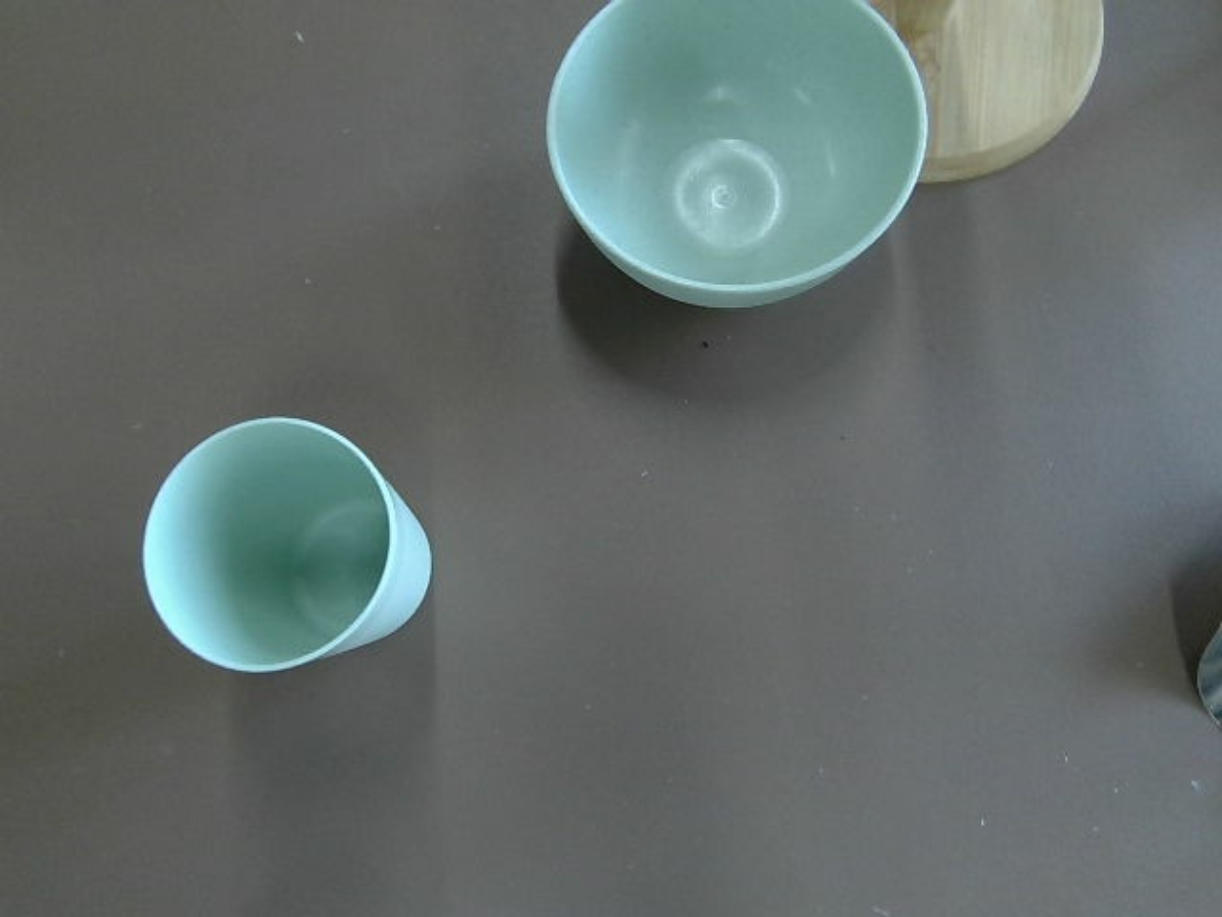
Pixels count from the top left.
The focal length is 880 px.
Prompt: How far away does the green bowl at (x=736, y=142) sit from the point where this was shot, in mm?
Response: About 364 millimetres.

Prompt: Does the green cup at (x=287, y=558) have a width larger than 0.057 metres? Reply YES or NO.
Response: YES.

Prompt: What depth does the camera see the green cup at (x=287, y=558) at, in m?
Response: About 0.339 metres.

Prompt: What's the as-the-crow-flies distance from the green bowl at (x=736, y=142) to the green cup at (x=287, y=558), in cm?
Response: About 24.5 centimetres.

